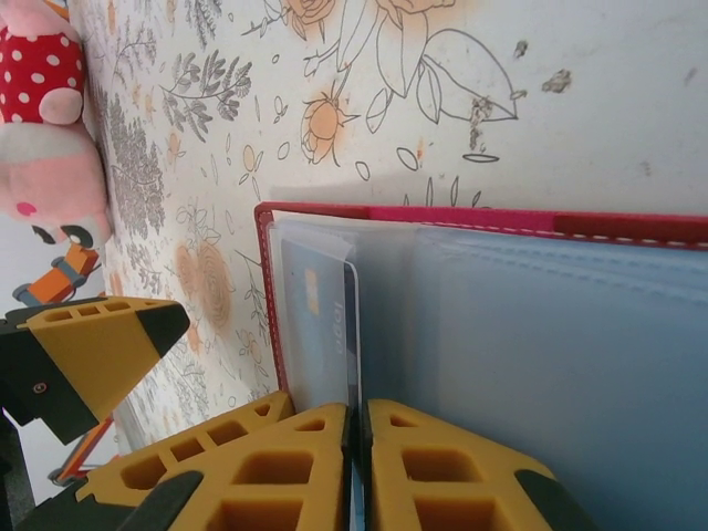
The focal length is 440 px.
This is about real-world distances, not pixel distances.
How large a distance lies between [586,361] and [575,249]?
0.69 inches

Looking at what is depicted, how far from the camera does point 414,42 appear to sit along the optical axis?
0.089 metres

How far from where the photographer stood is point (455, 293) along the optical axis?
0.285 feet

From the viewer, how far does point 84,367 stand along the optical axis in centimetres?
19.1

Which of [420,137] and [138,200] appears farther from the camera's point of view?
[138,200]

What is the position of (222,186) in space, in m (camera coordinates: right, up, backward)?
(-0.055, 0.032, -0.180)

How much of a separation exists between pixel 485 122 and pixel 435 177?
0.015 m

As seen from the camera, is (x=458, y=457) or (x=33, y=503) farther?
(x=33, y=503)

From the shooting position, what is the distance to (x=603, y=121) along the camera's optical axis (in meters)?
0.063

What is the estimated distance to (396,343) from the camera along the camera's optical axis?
4.11 inches

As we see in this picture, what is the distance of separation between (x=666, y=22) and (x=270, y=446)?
0.272 ft

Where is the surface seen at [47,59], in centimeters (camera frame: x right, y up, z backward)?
(-25.1, 16.7, -35.2)

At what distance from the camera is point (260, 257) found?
0.158 meters

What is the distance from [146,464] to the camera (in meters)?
0.114

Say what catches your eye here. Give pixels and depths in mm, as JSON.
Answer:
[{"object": "card holder", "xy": [465, 217], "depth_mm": 83}, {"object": "blue-grey card", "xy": [322, 333], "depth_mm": 114}]

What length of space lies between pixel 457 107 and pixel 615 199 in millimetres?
34

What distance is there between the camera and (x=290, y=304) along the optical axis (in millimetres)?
132

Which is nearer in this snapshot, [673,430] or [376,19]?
[673,430]
